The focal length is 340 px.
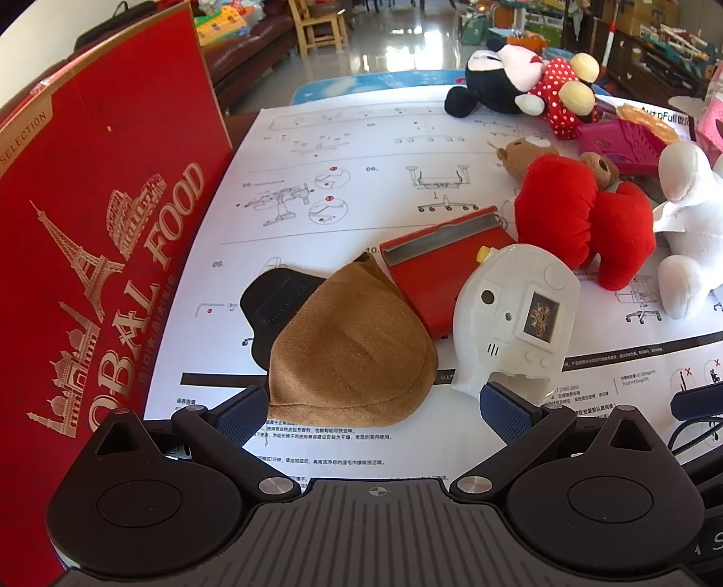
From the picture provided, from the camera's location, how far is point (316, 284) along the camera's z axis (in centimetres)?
24.3

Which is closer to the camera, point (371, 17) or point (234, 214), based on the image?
point (234, 214)

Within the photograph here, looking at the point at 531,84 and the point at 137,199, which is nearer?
the point at 137,199

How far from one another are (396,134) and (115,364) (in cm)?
35.5

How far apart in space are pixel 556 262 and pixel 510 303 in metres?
0.04

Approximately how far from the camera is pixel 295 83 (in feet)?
5.35

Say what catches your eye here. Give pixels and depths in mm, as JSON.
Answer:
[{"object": "red box", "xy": [104, 253], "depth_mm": 173}, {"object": "instruction sheet", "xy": [361, 180], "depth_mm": 305}]

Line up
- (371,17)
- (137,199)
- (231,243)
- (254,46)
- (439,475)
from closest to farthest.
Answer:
(439,475)
(137,199)
(231,243)
(254,46)
(371,17)

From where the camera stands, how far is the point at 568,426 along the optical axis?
0.253 ft

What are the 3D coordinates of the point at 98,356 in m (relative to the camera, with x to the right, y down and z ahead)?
(-0.186, 0.033, 0.168)

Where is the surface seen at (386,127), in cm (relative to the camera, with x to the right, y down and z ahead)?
(1.2, -21.3, 36.0)

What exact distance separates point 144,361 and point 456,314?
231 millimetres

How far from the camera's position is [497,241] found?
0.24 meters

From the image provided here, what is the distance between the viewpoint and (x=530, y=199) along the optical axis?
20.7cm

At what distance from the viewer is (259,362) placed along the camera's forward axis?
0.700 ft

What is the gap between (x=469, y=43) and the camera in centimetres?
186.6

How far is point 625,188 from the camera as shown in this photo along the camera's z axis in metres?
0.19

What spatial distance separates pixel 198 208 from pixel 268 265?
115 millimetres
